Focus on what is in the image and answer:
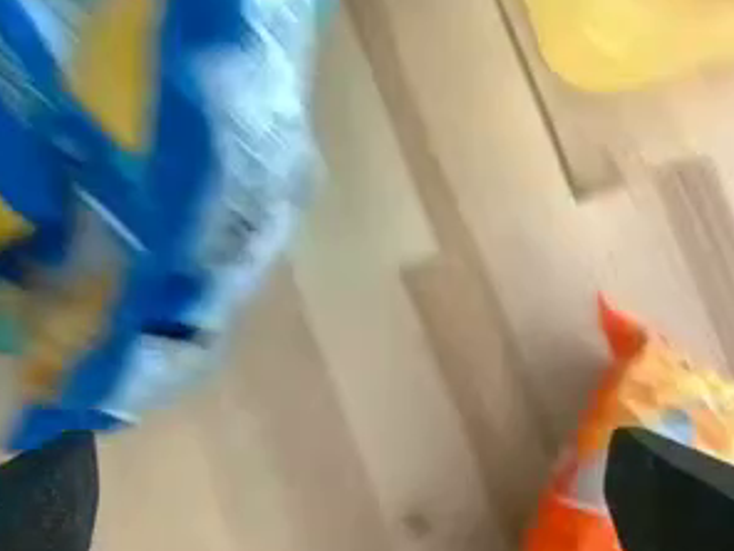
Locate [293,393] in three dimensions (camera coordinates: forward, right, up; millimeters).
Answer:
(239, -22, -35)

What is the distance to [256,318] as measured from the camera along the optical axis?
24.2 cm

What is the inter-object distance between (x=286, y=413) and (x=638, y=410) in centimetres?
9.7

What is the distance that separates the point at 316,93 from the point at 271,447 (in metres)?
0.109

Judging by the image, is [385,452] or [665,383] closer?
[665,383]

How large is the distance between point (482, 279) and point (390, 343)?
0.111 feet

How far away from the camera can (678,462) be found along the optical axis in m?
0.101

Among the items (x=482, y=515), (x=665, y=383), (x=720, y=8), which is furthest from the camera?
(x=720, y=8)

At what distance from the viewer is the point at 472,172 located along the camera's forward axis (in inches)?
9.89

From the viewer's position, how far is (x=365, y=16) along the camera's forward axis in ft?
0.838

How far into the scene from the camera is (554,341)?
24.6 cm

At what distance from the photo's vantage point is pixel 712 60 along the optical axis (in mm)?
260

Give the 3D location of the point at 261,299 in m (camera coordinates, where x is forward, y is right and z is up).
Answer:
(0.243, -0.033, -0.007)

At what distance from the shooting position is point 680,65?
0.259 metres

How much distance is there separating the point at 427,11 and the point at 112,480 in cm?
17.2

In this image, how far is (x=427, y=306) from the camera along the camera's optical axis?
0.803 ft

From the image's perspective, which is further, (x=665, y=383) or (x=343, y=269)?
(x=343, y=269)

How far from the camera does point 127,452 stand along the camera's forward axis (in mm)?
233

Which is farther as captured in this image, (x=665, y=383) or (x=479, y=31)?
(x=479, y=31)

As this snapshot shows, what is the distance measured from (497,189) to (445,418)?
7.1 cm

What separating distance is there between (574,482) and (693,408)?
36 millimetres

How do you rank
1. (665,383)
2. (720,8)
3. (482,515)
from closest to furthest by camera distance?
(665,383), (482,515), (720,8)

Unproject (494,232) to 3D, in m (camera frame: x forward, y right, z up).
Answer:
(0.249, 0.037, 0.013)
